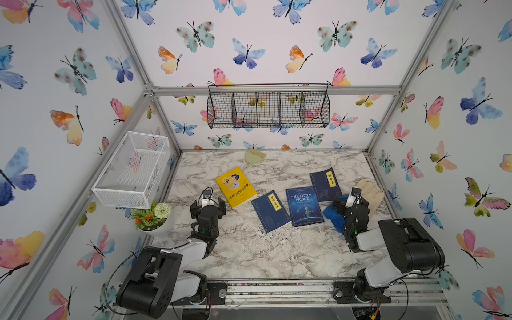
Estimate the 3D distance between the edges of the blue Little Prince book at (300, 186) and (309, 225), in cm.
20.3
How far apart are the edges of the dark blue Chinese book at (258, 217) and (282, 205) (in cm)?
12.5
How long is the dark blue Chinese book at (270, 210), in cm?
18.7
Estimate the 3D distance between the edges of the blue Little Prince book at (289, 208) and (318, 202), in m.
0.146
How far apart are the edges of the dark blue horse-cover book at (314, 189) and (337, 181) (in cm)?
12.7
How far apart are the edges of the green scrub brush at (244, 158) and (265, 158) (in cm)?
12.6
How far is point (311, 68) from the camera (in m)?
0.898
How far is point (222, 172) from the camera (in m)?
1.126
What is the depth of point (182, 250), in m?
0.527
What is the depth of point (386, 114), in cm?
105.7
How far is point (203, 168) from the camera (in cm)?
115.0
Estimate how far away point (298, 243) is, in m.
0.877
